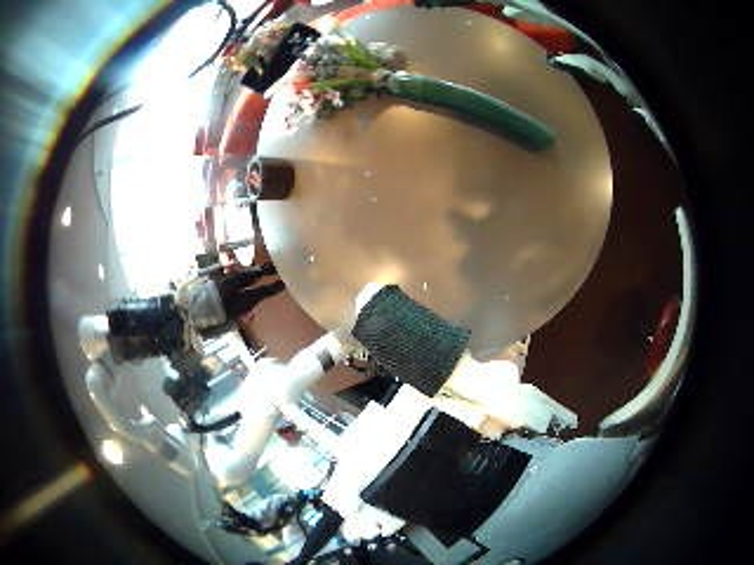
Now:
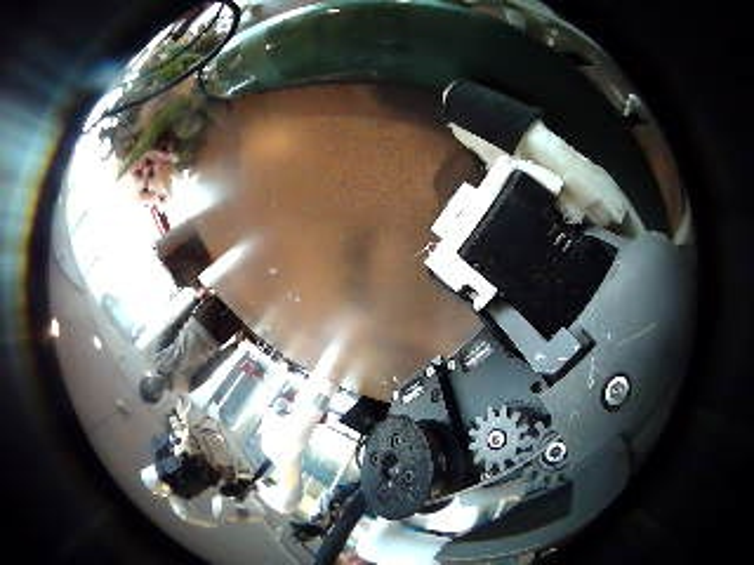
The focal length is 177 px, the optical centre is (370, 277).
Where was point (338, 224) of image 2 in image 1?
[422, 146]
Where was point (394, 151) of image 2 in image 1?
[448, 122]
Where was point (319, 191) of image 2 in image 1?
[417, 133]
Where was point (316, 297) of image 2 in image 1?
[390, 195]
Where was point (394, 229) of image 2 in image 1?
[445, 146]
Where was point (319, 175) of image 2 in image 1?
[419, 127]
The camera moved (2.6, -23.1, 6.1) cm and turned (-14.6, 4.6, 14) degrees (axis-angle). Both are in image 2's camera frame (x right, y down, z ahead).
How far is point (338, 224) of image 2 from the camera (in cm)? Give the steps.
In image 1: (422, 146)
Lens distortion: too large to triangulate
Depth by eye: about 11.0 cm
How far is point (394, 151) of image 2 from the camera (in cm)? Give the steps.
In image 1: (448, 122)
Lens distortion: too large to triangulate
Depth by eye: about 7.0 cm
